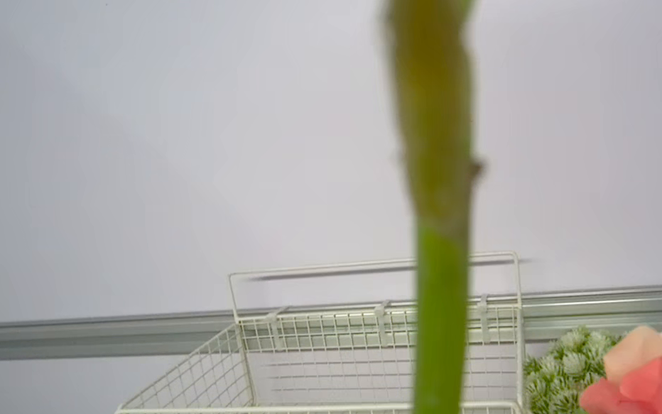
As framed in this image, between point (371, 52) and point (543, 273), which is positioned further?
point (371, 52)

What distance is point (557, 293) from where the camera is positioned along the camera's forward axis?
0.369 metres

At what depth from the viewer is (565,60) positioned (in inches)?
13.78

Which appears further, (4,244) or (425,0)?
(4,244)

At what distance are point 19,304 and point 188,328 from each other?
0.746ft

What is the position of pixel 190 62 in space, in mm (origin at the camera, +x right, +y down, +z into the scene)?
(-118, -113, 468)

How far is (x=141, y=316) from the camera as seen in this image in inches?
20.81

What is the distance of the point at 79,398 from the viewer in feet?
1.916

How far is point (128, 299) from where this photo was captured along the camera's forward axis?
0.532 meters

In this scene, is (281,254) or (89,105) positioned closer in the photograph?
(281,254)

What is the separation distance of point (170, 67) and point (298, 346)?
0.261m

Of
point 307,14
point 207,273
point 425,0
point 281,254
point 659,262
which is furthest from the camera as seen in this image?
point 207,273

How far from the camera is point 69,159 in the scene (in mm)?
532

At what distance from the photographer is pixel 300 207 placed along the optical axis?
446 millimetres

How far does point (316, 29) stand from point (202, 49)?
0.351 ft

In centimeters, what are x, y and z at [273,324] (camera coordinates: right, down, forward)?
(-5.2, 10.7, 46.2)

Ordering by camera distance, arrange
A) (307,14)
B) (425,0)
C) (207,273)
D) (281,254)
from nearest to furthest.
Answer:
(425,0) < (307,14) < (281,254) < (207,273)

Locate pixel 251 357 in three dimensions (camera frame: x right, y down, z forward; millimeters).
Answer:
(-78, 144, 487)

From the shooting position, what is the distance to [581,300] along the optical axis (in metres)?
0.359

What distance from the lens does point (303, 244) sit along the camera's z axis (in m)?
0.450

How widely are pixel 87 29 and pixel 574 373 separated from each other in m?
0.496

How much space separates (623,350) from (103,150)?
48.7 cm

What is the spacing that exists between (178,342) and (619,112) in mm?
444
